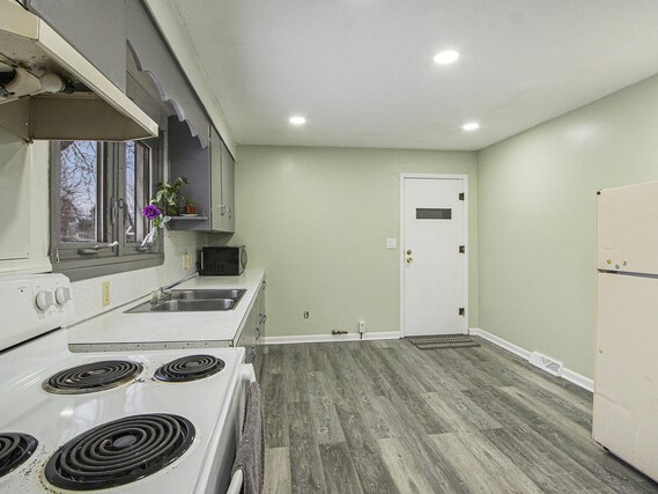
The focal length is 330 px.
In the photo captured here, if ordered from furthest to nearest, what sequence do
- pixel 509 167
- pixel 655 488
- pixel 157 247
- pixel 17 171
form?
1. pixel 509 167
2. pixel 157 247
3. pixel 655 488
4. pixel 17 171

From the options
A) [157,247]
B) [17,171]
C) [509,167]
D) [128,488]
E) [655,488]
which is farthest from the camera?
[509,167]

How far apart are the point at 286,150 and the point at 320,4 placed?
8.11ft

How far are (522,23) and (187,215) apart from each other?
246cm

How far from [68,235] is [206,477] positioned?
1.43m

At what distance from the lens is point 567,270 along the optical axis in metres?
2.99

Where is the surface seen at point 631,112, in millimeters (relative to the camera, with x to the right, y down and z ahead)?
(2219, -984, 2448)

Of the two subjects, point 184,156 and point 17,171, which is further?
point 184,156

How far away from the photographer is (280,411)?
2.40 metres

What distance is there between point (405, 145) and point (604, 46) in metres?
2.17

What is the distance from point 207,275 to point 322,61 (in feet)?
7.37

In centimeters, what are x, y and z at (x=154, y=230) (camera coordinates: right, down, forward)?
(-110, -10, 206)

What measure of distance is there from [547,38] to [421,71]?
0.71 m

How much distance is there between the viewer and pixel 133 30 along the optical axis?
1.16 metres

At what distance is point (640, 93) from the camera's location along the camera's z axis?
239cm

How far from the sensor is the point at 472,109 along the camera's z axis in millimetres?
2916

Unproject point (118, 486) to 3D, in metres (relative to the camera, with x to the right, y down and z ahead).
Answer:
(-0.33, 0.37, 0.51)

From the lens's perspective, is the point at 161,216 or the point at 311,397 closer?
the point at 161,216

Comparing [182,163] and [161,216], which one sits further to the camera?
[182,163]

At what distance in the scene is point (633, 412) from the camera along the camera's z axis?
5.84 ft

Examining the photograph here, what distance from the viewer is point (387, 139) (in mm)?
3789

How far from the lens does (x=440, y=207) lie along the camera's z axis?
428 centimetres

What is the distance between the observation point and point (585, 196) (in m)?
2.82
